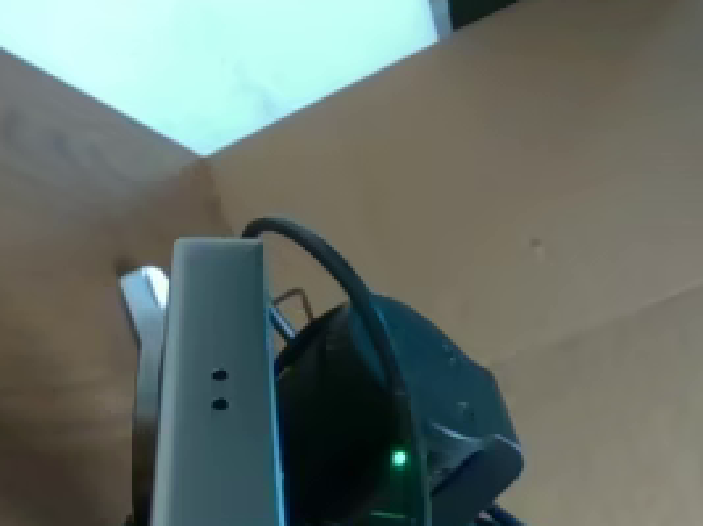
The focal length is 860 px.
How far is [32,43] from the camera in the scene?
728 mm

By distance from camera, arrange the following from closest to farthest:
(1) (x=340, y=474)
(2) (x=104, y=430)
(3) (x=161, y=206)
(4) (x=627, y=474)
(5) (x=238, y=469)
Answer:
1. (5) (x=238, y=469)
2. (1) (x=340, y=474)
3. (2) (x=104, y=430)
4. (3) (x=161, y=206)
5. (4) (x=627, y=474)

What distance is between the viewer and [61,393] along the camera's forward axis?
0.575 m

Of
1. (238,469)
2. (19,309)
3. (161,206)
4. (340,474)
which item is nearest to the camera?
(238,469)

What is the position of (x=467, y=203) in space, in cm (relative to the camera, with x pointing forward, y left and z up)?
(111.2, -14.0, 7.4)

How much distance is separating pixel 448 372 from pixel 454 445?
0.027 meters

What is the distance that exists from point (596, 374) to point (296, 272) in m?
0.382

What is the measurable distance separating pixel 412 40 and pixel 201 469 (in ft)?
3.539

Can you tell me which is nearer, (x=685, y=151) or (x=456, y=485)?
(x=456, y=485)

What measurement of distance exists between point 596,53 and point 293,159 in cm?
39.8

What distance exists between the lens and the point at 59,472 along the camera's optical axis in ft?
1.742

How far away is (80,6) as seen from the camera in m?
0.707

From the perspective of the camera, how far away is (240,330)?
0.102m

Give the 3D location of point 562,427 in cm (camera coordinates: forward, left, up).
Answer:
(105.8, -24.4, -19.6)

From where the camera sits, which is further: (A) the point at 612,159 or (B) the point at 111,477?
(A) the point at 612,159

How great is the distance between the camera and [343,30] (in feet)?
3.242

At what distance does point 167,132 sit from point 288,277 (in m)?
0.243

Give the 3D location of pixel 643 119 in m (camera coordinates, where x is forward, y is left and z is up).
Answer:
(1.078, -0.341, 0.170)

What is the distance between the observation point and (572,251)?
3.538 ft

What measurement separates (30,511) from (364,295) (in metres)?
0.336

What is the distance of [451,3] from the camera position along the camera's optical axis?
106.1 cm

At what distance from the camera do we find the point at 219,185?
3.897ft

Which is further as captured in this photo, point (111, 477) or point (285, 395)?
point (111, 477)
